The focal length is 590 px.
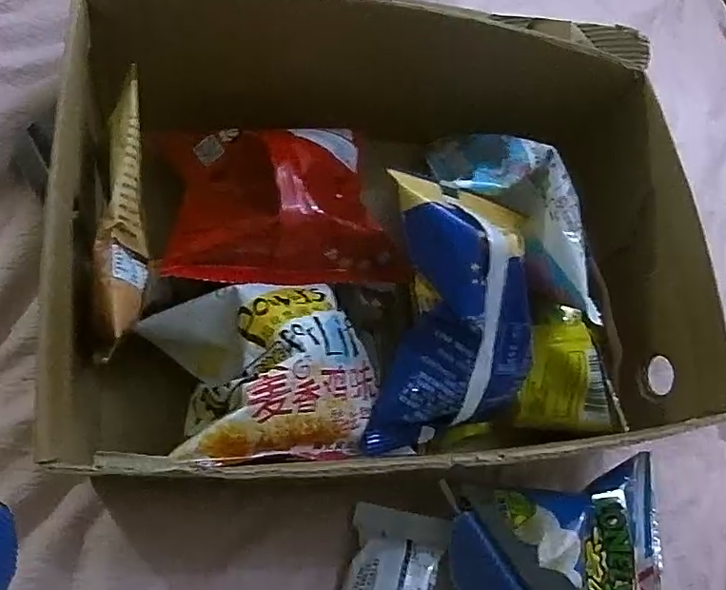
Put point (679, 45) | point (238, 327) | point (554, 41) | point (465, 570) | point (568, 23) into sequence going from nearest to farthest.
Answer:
point (465, 570) → point (238, 327) → point (554, 41) → point (568, 23) → point (679, 45)

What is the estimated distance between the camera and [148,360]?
0.233 meters

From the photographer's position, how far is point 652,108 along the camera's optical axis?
272mm

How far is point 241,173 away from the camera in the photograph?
0.241m

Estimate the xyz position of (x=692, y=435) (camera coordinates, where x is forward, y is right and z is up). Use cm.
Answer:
(33.0, 21.8, -8.2)

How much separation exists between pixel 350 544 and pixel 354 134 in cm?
20.9

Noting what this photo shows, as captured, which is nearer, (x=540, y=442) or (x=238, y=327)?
(x=238, y=327)

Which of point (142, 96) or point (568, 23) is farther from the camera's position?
point (568, 23)

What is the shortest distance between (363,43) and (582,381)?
0.588ft

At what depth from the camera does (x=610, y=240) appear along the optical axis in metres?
0.311

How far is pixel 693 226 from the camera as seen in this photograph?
253 millimetres

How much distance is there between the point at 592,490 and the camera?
22.2 cm

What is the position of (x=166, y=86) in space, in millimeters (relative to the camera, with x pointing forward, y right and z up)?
(253, -87, 100)

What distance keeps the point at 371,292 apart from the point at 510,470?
10.9cm

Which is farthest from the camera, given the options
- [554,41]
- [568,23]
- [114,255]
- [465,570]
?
[568,23]

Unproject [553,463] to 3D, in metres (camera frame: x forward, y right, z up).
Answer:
(0.283, 0.101, -0.083)

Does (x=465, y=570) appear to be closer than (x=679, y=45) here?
Yes

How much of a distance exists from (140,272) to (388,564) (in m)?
0.146

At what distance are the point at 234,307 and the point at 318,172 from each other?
0.249 ft

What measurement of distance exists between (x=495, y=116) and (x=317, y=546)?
9.32 inches

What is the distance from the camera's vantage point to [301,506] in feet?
0.752

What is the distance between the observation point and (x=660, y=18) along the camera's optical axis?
0.859 meters

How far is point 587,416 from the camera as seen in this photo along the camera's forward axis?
26.0cm
